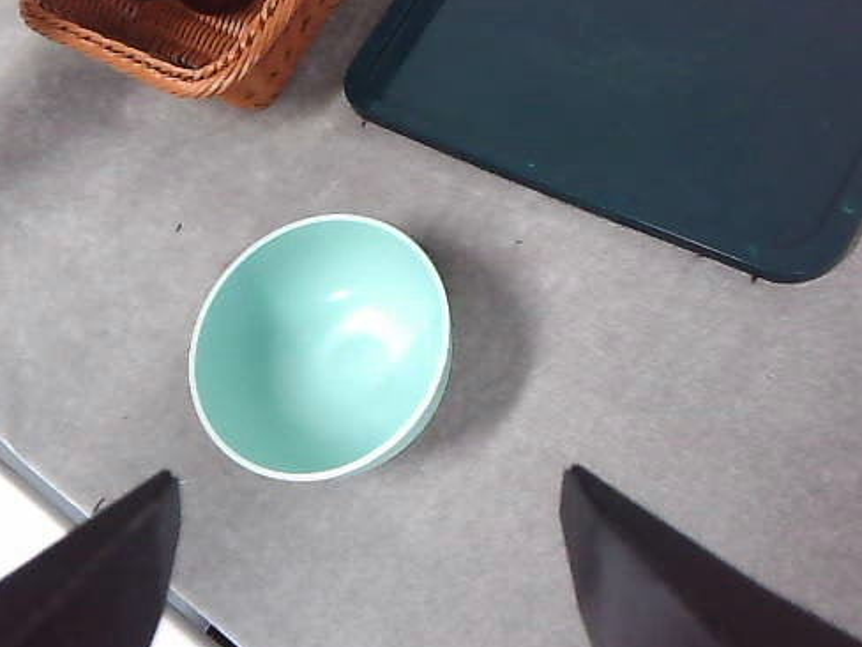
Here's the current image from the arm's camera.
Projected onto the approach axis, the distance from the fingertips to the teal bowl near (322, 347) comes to 26 cm.
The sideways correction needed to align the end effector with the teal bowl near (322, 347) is 2 cm left.
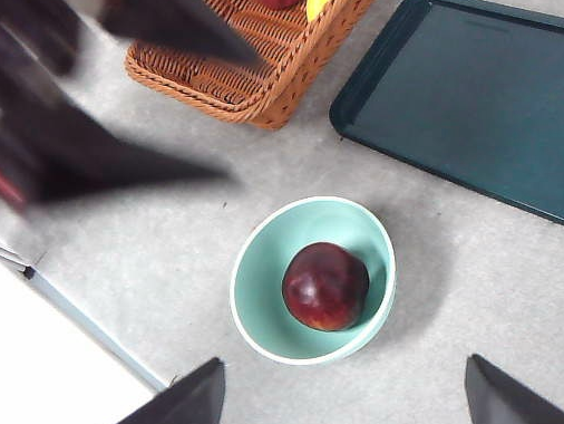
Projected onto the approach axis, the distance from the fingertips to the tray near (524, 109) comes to 30 cm.
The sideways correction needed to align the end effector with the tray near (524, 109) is 14 cm right.
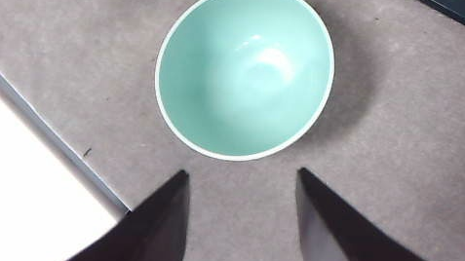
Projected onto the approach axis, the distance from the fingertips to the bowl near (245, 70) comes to 22 cm.
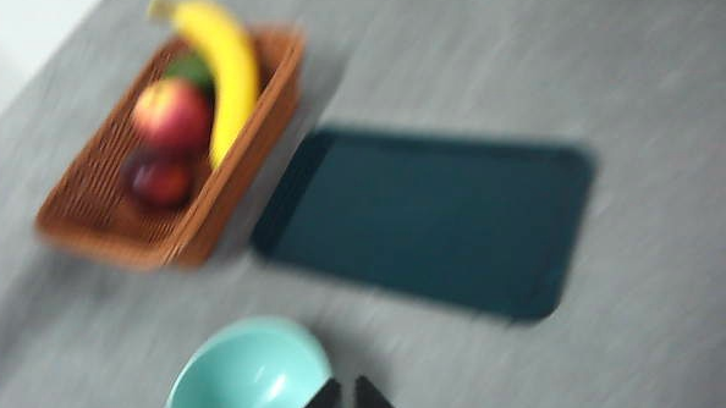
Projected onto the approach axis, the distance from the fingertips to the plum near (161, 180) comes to 41 cm.
